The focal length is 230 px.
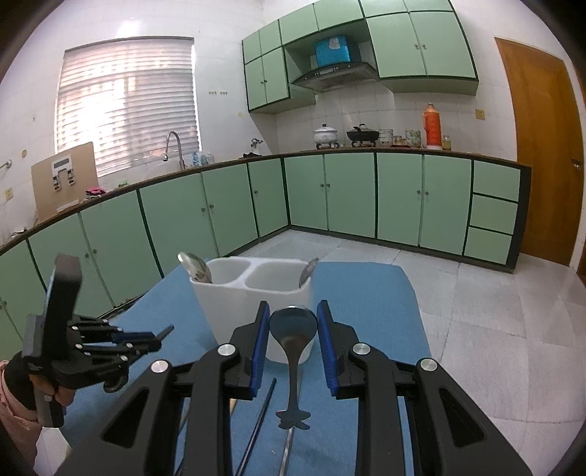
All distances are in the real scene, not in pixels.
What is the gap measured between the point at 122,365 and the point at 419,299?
4.179 feet

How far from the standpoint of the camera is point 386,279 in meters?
0.427

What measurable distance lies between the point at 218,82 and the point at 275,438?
8.898ft

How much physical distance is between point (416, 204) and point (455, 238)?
1.247ft

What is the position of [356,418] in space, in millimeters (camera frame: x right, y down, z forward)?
(68, 181, 185)

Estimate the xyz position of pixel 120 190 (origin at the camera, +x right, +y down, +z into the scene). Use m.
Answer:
(-1.067, -0.363, 1.058)

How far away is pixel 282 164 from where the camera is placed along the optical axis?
2.085 meters

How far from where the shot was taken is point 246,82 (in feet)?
6.699

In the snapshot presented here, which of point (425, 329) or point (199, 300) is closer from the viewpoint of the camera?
point (199, 300)

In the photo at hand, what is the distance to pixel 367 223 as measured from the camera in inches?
69.51

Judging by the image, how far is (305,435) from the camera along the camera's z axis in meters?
0.173

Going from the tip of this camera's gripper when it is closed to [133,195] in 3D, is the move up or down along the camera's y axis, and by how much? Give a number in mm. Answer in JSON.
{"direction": "up", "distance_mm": 376}

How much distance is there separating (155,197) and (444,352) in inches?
71.45

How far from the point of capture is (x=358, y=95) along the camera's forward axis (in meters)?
1.797

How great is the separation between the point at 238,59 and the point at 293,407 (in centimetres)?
300.2

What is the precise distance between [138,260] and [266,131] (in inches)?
81.97

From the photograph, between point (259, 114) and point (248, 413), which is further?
point (259, 114)

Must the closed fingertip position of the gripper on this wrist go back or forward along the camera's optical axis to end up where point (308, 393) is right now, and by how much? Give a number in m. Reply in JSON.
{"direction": "forward", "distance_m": 0.097}

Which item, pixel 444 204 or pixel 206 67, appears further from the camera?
pixel 206 67

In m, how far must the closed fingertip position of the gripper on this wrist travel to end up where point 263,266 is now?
0.156

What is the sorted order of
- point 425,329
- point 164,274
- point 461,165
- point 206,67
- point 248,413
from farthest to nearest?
point 206,67
point 164,274
point 461,165
point 425,329
point 248,413

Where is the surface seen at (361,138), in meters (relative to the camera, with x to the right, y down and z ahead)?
(0.582, -0.941, 1.685)

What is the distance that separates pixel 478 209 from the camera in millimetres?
1107

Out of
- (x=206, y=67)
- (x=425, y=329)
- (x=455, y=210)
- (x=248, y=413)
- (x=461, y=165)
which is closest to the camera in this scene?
(x=248, y=413)

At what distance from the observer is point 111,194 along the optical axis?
1015mm

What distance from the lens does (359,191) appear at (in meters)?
1.698

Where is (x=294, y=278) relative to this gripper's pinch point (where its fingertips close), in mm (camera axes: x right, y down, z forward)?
(1, -1, 149)
